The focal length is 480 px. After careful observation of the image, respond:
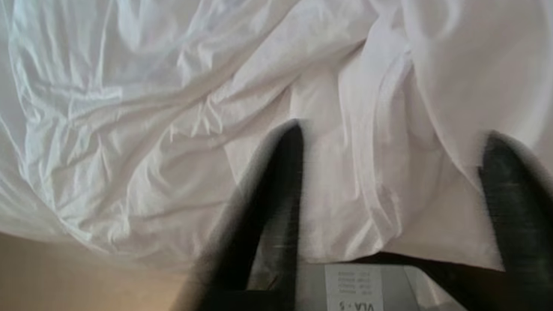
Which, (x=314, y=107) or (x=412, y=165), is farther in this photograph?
(x=314, y=107)

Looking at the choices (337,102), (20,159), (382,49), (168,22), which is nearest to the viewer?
(382,49)

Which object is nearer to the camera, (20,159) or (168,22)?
(168,22)

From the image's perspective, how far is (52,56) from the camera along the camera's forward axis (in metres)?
0.60

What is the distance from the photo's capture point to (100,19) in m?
0.57

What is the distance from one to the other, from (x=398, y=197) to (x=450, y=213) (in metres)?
0.07

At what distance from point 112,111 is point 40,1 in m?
0.18

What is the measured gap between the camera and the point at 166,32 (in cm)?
51.0

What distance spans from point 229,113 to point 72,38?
236 mm

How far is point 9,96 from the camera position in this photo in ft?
2.11

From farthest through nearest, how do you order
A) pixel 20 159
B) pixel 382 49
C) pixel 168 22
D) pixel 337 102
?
pixel 20 159, pixel 168 22, pixel 337 102, pixel 382 49

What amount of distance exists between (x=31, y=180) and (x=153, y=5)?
0.28 metres

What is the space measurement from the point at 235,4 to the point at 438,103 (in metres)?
0.27

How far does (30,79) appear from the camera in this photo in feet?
2.03

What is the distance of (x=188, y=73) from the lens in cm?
47.6

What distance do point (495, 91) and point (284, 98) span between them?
0.23 meters

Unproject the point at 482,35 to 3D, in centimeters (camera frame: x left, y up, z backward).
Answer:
(-9.6, 5.6, -21.8)

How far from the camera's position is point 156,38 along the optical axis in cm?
51.8

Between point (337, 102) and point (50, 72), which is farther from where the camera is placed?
point (50, 72)

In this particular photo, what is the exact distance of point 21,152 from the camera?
25.50 inches

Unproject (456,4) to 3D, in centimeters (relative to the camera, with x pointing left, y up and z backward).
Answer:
(-8.9, 7.5, -23.4)

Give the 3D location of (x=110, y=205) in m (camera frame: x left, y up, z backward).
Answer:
(0.173, -0.054, -0.555)

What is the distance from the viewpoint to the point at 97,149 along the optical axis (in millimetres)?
552
